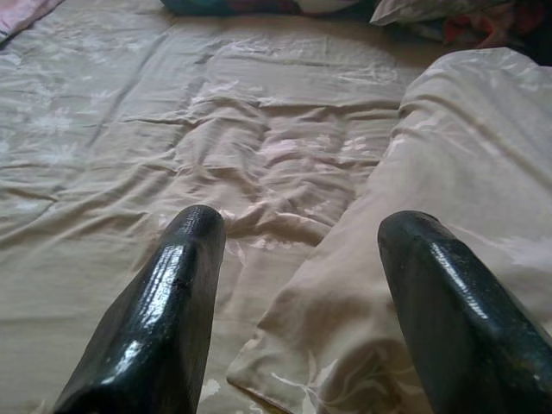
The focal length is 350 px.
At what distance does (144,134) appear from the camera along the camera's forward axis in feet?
2.005

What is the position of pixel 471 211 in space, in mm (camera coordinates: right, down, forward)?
(198, 5, 347)

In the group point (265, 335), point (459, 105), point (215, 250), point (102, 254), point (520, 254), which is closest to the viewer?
point (215, 250)

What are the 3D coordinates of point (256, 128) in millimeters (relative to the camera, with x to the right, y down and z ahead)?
(-38, -146, 636)

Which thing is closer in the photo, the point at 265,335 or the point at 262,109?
the point at 265,335

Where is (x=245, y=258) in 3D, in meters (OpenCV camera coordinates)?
(-0.040, 0.066, 0.440)

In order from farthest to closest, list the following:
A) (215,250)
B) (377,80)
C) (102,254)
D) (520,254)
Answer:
1. (377,80)
2. (102,254)
3. (520,254)
4. (215,250)

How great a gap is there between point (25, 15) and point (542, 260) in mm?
1184

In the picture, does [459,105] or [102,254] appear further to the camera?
[459,105]

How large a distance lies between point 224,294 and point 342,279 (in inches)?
6.26

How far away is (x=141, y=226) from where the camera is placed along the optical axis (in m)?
0.470

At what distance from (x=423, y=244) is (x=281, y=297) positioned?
11.80 inches

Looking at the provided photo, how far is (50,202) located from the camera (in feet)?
1.623

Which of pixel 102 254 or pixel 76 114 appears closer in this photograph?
pixel 102 254

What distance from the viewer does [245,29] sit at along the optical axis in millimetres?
910

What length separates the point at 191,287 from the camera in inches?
2.60

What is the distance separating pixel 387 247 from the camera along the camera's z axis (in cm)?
9.8

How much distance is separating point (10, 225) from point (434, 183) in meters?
0.546

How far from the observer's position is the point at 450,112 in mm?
488

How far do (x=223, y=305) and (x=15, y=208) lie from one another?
0.344 meters

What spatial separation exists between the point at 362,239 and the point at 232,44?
0.706m

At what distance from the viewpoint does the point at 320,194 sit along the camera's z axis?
1.715ft

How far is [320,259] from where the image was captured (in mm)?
376
